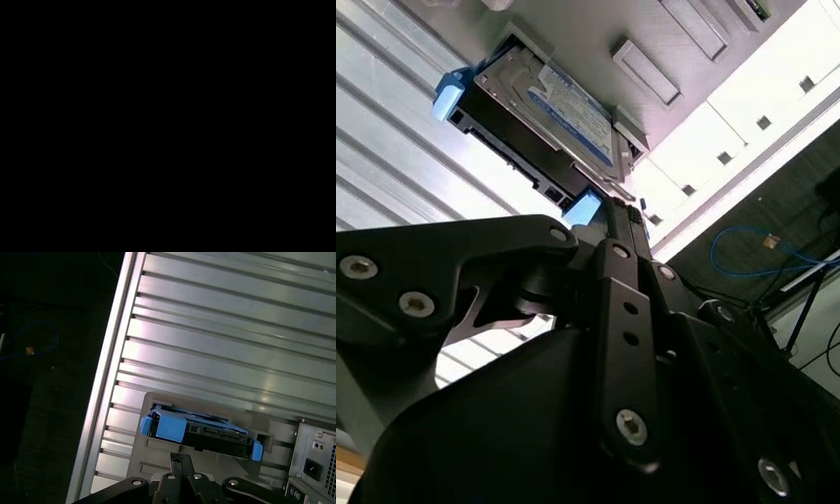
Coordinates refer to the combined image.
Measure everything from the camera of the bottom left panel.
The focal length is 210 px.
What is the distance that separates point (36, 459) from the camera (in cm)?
114.1

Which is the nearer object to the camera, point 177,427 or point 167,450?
point 177,427

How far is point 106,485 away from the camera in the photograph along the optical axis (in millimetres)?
349

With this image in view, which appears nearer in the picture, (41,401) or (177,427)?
(177,427)

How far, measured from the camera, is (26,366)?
1.161 meters

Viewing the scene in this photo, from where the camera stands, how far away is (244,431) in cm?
22.4

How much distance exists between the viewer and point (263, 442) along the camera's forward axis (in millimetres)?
325

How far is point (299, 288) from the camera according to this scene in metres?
0.363

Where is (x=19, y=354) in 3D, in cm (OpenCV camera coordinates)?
(-84.2, -14.7, 116.1)

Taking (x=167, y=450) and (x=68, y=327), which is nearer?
(x=167, y=450)

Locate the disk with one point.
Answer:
[202,433]

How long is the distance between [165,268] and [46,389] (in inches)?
42.22

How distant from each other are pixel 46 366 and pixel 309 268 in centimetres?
123.6

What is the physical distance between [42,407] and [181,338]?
1.099 meters

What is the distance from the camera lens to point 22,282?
3.845ft

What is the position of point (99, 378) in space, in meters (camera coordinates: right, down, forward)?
(-0.118, -0.003, 0.357)

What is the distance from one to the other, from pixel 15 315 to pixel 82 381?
21.16 inches

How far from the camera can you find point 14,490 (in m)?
1.130
